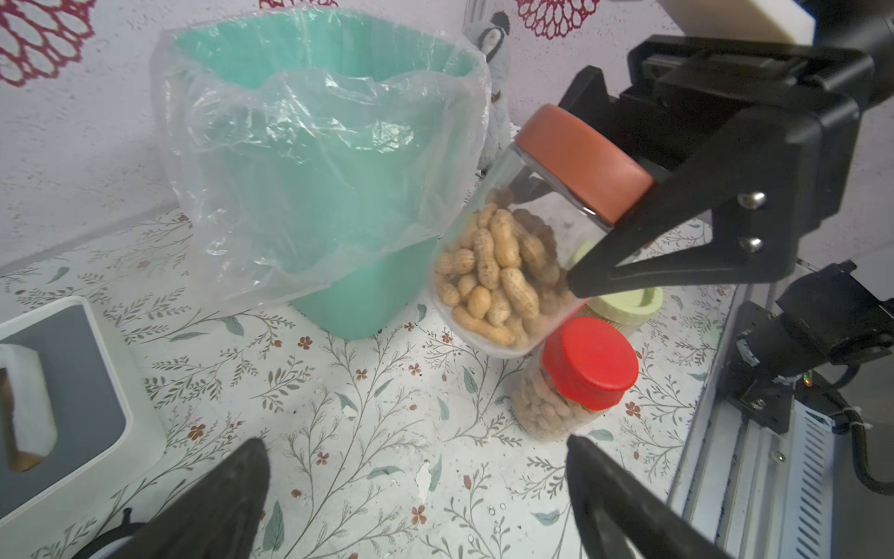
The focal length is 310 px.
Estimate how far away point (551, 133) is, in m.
0.139
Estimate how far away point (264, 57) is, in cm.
29.0
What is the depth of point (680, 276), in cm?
13.1
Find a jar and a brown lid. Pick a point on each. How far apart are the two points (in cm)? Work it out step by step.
Jar: pixel (579, 375), depth ≈ 25.4 cm
Brown lid: pixel (597, 171), depth ≈ 13.0 cm
Gap in the image plane ≈ 12.8 cm
Depth gap = 25.4 − 13.0 = 12.4 cm
Total distance = √(gap in the image plane² + depth gap²) = √(12.8² + 12.4²) = 17.8 cm
